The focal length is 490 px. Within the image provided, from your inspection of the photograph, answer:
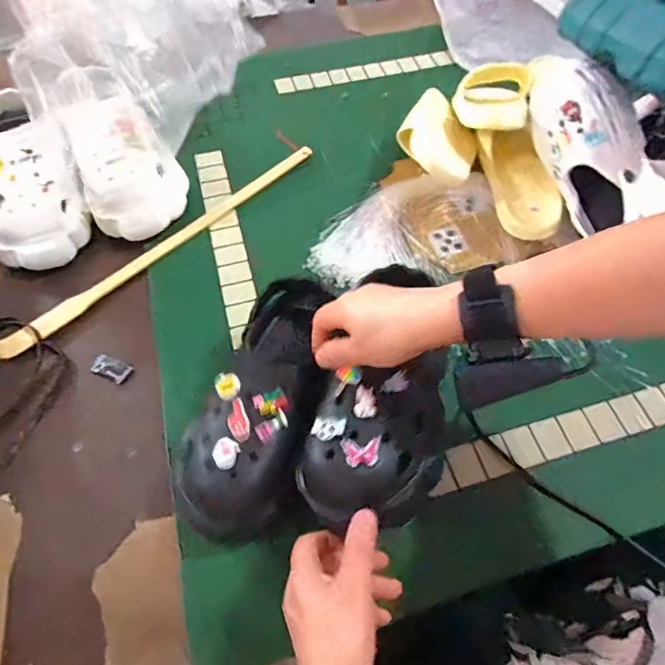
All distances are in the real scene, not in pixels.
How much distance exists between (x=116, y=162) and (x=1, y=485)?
0.375 m

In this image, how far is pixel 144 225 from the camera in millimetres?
609

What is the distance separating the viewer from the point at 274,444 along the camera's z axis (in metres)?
0.415

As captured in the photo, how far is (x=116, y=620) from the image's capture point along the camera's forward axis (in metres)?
0.434

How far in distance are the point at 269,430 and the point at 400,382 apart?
4.60 inches

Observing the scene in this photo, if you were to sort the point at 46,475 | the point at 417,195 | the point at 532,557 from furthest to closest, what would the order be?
the point at 417,195
the point at 46,475
the point at 532,557

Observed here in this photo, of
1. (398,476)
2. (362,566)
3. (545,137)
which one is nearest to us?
(362,566)

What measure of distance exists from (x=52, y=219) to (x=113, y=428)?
0.259 metres

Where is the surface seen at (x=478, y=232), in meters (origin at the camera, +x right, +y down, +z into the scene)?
(0.186, -0.127, 0.615)

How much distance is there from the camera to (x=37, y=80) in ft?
1.810

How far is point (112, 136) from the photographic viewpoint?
0.617 metres

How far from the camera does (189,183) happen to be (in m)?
0.659

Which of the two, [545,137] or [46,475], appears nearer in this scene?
[46,475]

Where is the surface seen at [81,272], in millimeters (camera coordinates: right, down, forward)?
(-306, -74, 615)

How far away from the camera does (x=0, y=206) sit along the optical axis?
22.58 inches

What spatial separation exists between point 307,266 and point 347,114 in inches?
11.76

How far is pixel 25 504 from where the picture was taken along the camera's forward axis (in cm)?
47.9

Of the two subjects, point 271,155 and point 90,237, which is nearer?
point 90,237

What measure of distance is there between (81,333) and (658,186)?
0.674 m

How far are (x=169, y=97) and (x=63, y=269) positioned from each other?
0.248 metres

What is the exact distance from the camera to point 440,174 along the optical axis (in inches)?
21.74

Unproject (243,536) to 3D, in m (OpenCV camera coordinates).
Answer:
(-0.075, 0.171, 0.421)
